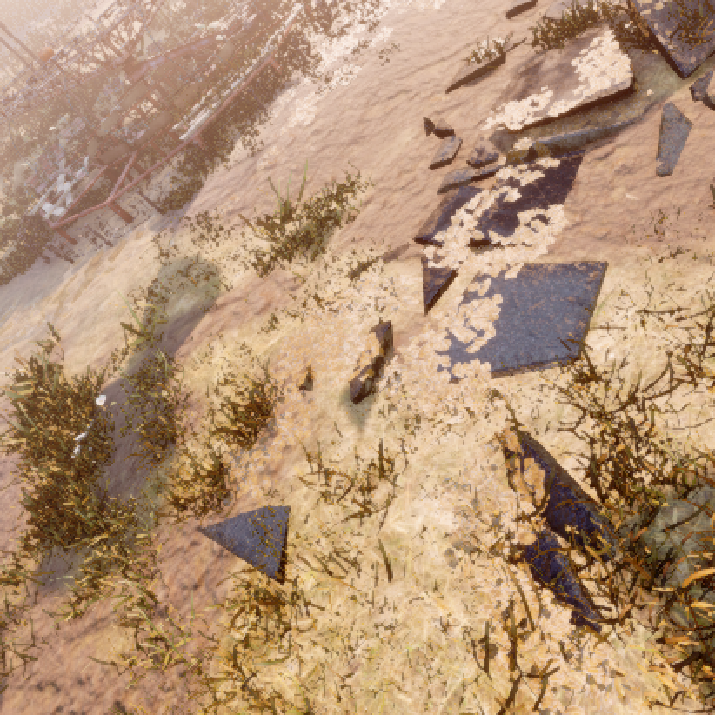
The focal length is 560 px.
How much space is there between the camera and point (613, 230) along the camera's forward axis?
6431 millimetres

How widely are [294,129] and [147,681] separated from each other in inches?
420

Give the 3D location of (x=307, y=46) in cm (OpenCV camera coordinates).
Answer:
(-150, -929, 1549)

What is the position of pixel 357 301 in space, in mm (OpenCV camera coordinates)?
(-7, -830, 7835)

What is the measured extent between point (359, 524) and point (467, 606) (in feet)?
4.96

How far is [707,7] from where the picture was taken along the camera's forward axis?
7208 mm

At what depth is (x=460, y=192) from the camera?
8209 mm

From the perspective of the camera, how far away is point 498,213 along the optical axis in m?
7.42

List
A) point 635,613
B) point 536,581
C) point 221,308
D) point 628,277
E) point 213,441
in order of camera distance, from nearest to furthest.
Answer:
1. point 635,613
2. point 536,581
3. point 628,277
4. point 213,441
5. point 221,308

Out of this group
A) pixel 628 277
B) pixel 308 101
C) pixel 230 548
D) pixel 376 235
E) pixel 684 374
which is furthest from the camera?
pixel 308 101

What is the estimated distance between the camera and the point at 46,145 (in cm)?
2860

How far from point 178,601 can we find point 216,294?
5.34 m

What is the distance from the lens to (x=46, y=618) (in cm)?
784

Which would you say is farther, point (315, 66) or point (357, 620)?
point (315, 66)

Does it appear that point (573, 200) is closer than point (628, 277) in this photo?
No

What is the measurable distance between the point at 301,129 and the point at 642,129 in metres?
7.54

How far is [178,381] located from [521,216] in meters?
5.91

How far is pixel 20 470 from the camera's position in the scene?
34.7 feet

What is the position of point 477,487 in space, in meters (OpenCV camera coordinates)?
(1.13, 1.19, 5.50)

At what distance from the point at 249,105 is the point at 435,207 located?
801cm

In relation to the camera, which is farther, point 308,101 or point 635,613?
point 308,101

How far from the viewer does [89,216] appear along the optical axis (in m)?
19.2

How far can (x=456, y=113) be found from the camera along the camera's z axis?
9.63m
